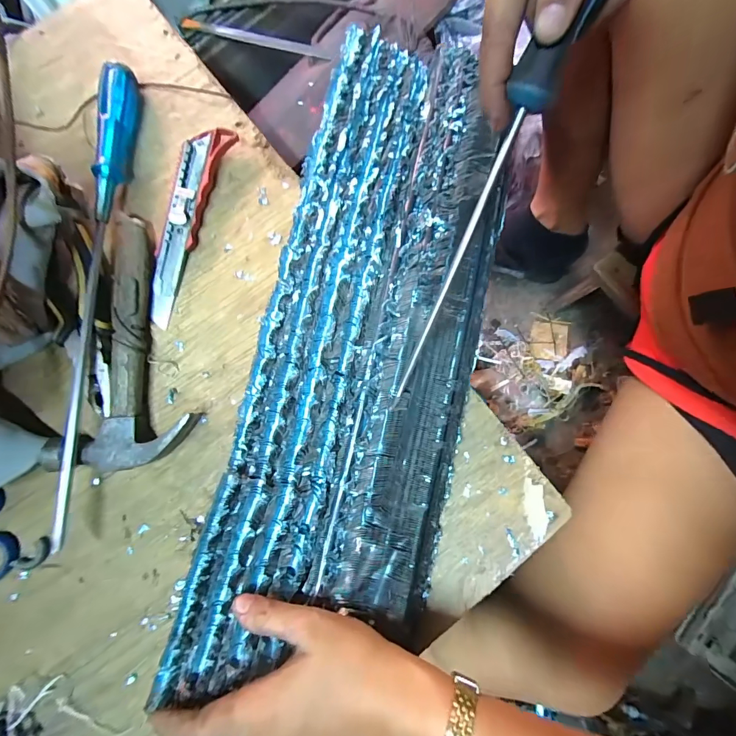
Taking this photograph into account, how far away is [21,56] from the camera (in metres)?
0.330

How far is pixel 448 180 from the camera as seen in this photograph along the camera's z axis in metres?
0.311

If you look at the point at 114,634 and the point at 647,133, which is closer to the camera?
the point at 114,634

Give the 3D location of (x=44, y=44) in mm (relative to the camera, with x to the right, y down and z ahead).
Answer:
(-294, -295, 332)

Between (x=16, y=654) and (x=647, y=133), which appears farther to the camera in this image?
(x=647, y=133)

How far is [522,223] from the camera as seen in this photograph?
1.859ft

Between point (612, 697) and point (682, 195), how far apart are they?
1.500ft

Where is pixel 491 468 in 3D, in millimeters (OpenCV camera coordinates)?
(102, 82, 299)

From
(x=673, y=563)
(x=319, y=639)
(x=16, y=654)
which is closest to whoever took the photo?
(x=319, y=639)

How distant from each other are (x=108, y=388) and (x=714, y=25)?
52.7 centimetres

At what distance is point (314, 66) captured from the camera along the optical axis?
492 mm

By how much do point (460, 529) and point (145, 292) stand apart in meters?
0.318

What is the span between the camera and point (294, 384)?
276mm

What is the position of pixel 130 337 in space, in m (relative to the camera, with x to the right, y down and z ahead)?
(-0.186, -0.024, 0.286)

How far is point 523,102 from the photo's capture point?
0.193 m

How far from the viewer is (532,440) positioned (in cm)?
62.9

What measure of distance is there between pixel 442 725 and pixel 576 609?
20.3 centimetres

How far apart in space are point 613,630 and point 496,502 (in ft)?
0.533

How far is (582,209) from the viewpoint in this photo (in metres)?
0.489

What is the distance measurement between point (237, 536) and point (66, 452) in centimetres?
14.4

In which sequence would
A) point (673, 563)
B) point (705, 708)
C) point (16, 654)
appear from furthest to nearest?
point (705, 708) → point (673, 563) → point (16, 654)

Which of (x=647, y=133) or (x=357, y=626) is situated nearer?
(x=357, y=626)

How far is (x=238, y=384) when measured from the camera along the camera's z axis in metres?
0.303
